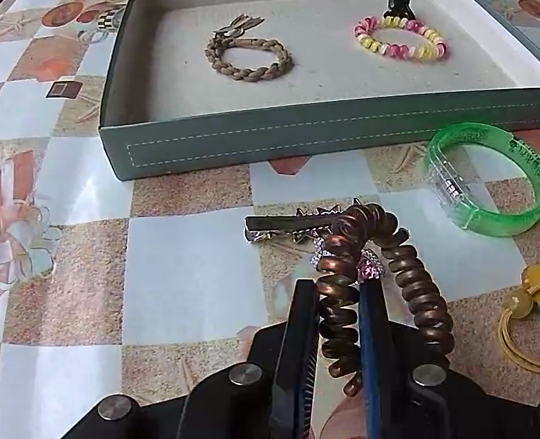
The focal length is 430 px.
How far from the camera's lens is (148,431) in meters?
0.075

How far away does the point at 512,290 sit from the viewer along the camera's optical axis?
175 mm

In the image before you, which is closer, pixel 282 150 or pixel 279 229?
pixel 279 229

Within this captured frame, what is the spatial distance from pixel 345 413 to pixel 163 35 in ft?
0.975

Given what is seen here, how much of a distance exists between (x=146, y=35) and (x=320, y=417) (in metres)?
0.298

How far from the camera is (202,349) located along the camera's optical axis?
0.547 ft

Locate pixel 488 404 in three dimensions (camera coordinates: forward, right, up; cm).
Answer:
(6.6, 3.9, -3.6)

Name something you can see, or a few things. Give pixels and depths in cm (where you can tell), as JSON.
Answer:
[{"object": "braided brown bracelet", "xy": [249, 54]}, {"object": "grey-green tray", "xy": [335, 131], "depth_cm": 21.7}, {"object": "silver hair clip", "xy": [286, 225], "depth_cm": 19.2}, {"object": "pink-and-yellow bead bracelet", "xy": [400, 41]}, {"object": "green bangle", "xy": [535, 173]}, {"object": "yellow hair tie", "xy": [532, 287]}]

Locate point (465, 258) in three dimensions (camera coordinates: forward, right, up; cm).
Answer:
(18.7, 9.2, -2.0)

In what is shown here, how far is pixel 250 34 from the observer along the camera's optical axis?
0.306 m

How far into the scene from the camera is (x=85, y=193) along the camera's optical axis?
21.6 cm

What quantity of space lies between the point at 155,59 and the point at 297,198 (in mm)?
164

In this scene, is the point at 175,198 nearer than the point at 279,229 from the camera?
No

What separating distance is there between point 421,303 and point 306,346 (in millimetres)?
43

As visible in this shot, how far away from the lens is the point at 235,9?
1.108ft

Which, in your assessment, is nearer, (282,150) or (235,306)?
(235,306)

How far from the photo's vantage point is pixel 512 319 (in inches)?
6.50

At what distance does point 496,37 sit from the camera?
287 millimetres
